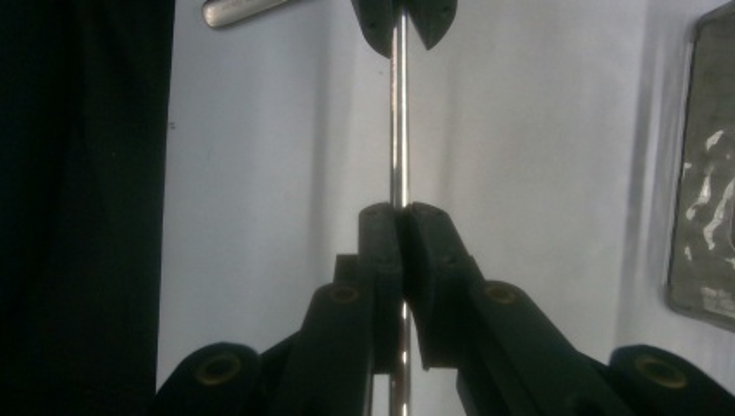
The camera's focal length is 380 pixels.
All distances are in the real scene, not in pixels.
The spot at pixel <604, 279> and the spot at pixel <299, 286> sit about 15.0 cm from each other.
From where the picture was taken, the spot at pixel <604, 279> is about 18.7 cm away.
The spot at pixel <162, 97> is at a depth of 16.3 cm.
The distance between the lens and the spot at pixel <44, 65> is 17.8 cm.
